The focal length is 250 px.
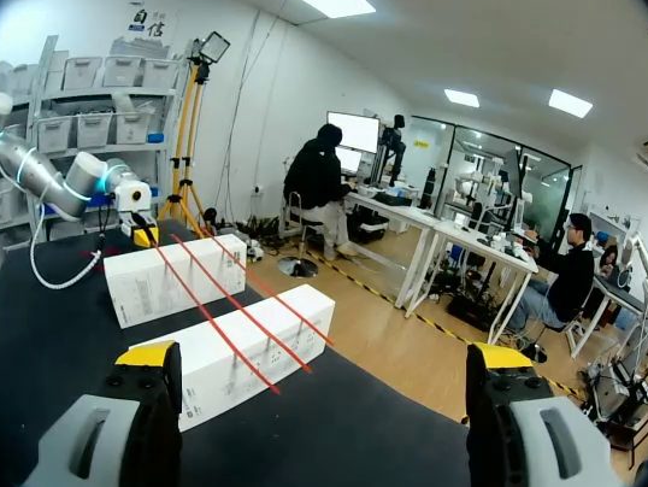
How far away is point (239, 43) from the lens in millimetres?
1982

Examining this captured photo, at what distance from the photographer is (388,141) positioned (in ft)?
9.869

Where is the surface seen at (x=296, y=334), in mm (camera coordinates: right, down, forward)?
(-35, 118, 314)

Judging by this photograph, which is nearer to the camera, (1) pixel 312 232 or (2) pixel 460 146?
(1) pixel 312 232

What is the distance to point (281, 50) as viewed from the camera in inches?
94.13

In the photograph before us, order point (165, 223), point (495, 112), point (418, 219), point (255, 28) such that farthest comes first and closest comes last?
point (495, 112) > point (255, 28) > point (418, 219) > point (165, 223)

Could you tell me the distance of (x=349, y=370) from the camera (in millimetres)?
380

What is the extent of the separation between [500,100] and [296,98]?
10.674 feet

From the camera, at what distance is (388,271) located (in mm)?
2581

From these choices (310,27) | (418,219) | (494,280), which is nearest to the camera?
(418,219)

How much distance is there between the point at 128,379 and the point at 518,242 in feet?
6.669

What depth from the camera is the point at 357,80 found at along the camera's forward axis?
3596 millimetres

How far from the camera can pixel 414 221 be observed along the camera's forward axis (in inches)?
67.90

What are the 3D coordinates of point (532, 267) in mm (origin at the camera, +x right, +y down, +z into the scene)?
(1344, 162, 1222)

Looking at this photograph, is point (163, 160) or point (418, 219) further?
point (163, 160)

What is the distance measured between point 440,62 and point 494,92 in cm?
104.3

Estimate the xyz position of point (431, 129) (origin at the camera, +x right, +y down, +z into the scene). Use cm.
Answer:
(252.4, -264.8, 513.5)

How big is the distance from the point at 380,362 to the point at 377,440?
1230mm

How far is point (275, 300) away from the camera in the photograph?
0.342 metres

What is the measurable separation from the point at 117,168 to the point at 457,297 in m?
2.555

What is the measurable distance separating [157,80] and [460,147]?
5722 mm

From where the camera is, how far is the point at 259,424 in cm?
25.7

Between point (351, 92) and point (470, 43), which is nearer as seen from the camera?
point (470, 43)
